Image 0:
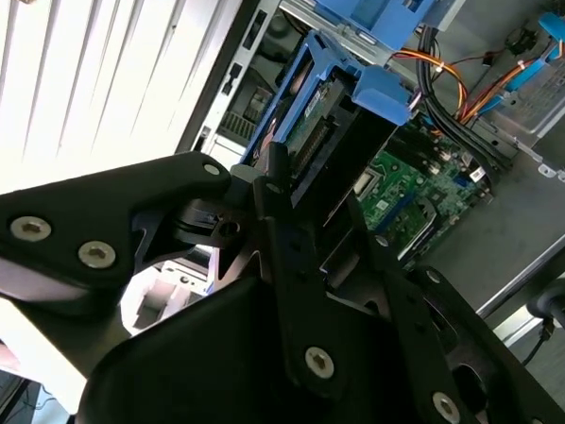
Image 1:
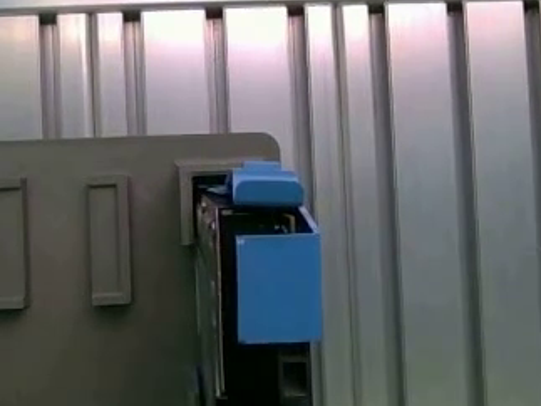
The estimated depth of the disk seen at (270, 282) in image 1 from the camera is 0.159 metres.
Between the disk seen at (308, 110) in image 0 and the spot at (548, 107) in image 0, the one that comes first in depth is the disk seen at (308, 110) in image 0.
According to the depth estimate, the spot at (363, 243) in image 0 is 0.123 metres from the camera.
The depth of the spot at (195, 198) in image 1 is 0.290 metres.
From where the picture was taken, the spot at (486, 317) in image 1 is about 0.334 metres away.
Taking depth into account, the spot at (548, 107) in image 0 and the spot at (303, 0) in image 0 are 0.226 metres apart.
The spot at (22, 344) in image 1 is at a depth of 0.299 metres.
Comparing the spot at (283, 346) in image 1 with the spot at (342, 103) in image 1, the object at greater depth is the spot at (342, 103) in image 1.
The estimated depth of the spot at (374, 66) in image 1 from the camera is 0.325 metres.
